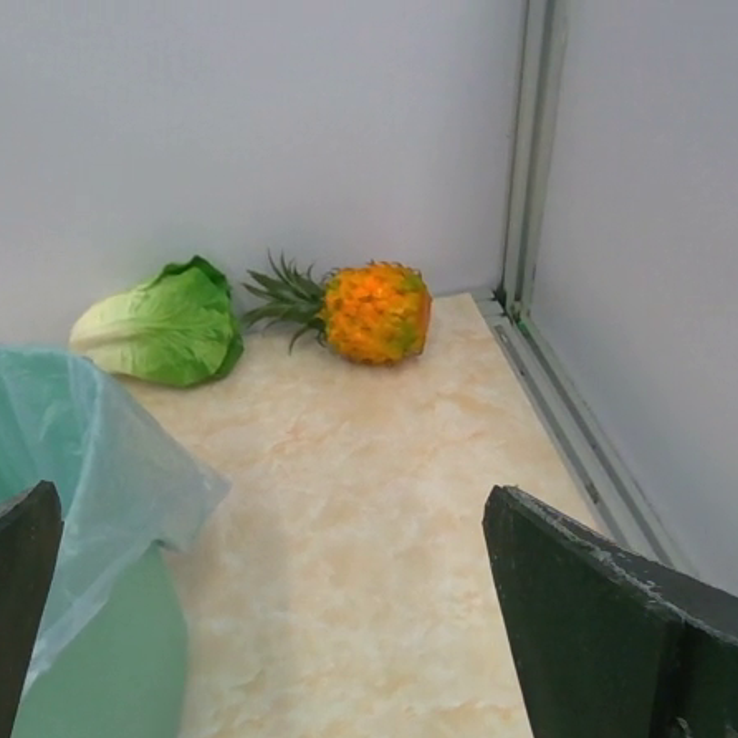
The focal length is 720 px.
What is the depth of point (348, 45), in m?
0.636
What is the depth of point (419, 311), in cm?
68.1
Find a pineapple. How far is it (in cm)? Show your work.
Pixel: (364, 305)
Edges: (334, 351), (338, 270)
Apparent size = √((338 - 334)² + (351 - 270)²) = 81 px
Actual size ≈ 7.9 cm
Distance from the camera = focal length · actual size / apparent size = 720 · 7.9 / 81 = 70.2 cm
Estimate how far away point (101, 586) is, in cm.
30.0
